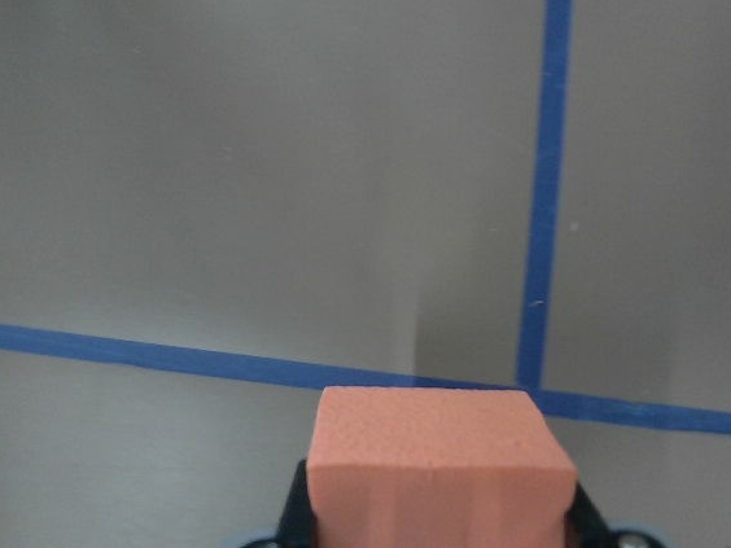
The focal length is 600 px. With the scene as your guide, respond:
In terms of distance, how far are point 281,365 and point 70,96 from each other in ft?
0.447

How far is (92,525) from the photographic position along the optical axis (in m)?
0.239

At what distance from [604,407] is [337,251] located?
116 mm

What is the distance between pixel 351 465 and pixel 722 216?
0.174m

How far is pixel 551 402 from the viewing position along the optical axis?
0.734 feet

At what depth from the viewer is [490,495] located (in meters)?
0.128

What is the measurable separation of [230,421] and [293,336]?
0.136 feet

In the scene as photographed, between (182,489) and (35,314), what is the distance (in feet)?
0.296

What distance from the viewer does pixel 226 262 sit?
0.236 m

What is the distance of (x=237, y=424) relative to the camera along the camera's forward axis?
0.234 metres

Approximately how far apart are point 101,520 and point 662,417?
219 mm

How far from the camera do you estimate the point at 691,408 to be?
0.219m

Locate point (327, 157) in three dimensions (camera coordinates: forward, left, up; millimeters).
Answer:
(233, 15, 45)

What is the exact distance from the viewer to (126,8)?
24.1cm

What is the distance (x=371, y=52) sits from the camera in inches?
9.14

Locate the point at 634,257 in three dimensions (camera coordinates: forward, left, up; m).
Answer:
(0.222, -0.100, 0.006)

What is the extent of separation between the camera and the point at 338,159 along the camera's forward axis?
23.3 cm

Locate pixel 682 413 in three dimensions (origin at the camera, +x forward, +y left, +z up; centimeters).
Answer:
(21.9, -11.8, -5.2)
